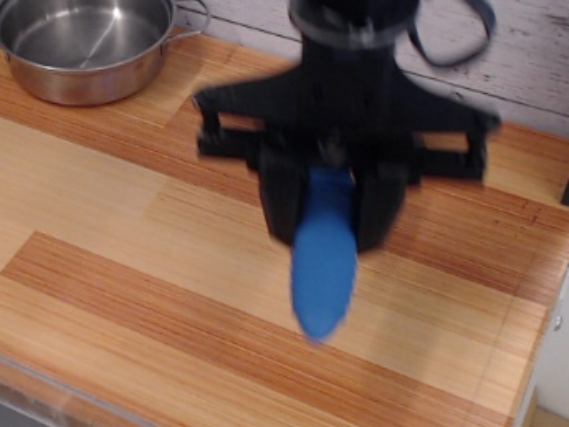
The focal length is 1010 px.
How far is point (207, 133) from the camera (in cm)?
36.5
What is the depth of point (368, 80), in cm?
32.2
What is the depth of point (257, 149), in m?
0.36
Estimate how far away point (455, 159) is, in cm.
35.1
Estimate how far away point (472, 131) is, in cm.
33.5
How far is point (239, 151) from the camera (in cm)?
36.5
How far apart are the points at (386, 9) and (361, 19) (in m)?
0.008
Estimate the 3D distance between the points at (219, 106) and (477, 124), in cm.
8.7
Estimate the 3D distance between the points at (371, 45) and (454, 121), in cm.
5.4
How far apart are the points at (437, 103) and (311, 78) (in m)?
0.05
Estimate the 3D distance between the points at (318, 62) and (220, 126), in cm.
5.5
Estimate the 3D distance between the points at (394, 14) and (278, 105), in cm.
5.7
